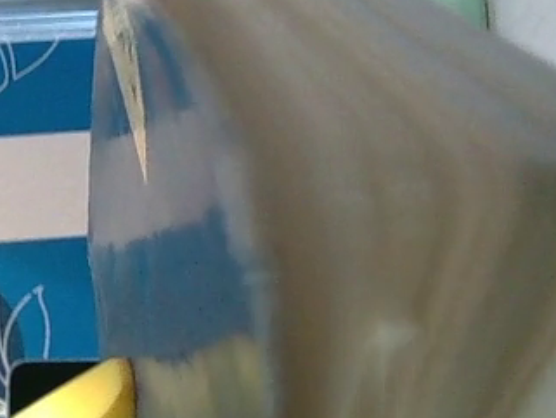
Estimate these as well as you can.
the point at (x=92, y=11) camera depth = 69.6 centimeters
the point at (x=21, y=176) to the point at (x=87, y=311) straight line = 15.3 centimeters
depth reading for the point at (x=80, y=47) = 71.3 centimeters
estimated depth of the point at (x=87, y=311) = 66.3 centimeters
